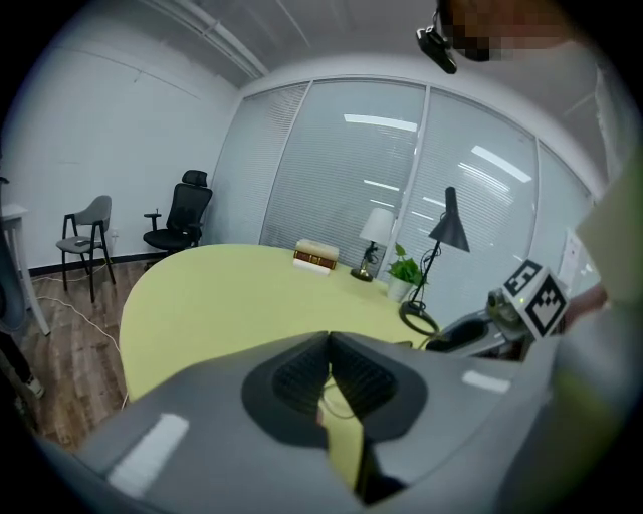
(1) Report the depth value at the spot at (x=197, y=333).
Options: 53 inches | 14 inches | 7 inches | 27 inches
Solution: 7 inches
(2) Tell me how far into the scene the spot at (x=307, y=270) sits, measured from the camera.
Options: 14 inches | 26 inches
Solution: 26 inches
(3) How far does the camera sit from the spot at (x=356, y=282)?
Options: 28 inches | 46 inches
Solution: 28 inches
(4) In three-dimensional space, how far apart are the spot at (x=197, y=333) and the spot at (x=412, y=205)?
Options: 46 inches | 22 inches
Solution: 46 inches
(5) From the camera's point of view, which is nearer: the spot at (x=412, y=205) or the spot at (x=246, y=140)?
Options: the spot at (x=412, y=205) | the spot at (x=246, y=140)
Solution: the spot at (x=412, y=205)
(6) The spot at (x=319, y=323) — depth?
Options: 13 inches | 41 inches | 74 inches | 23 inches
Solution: 13 inches
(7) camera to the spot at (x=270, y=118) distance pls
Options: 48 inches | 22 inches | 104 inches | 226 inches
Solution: 48 inches
